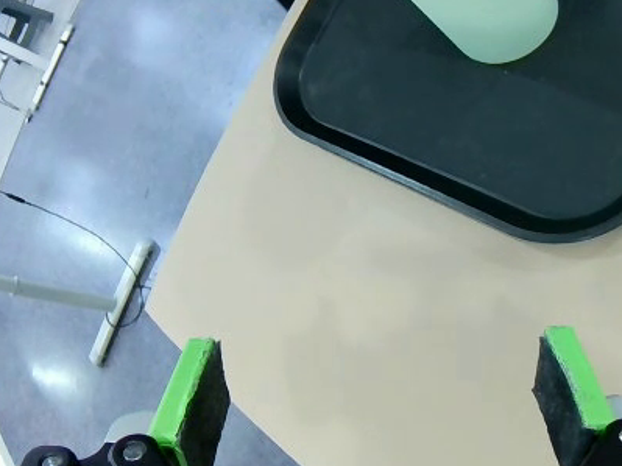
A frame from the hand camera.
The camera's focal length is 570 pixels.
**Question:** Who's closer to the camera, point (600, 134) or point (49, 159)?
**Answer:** point (600, 134)

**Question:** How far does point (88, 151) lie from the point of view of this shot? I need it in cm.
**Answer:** 228

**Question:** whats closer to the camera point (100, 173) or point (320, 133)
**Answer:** point (320, 133)

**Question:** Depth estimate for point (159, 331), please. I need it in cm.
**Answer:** 177

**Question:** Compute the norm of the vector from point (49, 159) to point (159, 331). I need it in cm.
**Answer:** 126

